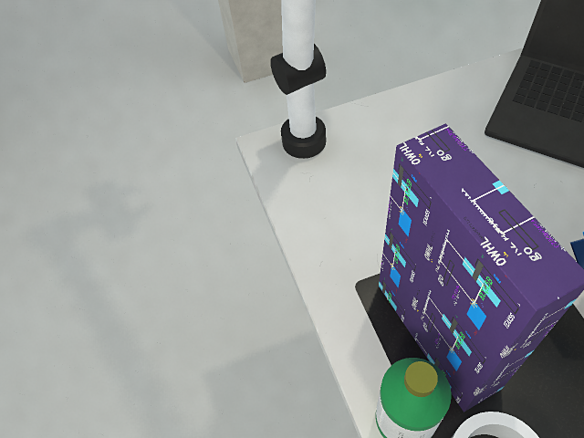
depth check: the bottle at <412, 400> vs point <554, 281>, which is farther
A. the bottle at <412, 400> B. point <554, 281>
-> A.
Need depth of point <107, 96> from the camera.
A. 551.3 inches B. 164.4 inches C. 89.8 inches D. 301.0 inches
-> C.
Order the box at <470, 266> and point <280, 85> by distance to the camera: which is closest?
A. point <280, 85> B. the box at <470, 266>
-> B.
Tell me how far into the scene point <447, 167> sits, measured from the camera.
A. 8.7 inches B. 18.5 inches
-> B.
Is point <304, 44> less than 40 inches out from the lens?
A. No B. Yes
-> B.
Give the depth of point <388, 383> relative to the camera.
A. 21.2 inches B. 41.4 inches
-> A.
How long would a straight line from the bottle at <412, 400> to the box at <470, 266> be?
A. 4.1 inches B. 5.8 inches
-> B.
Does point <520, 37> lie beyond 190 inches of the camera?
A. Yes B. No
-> B.
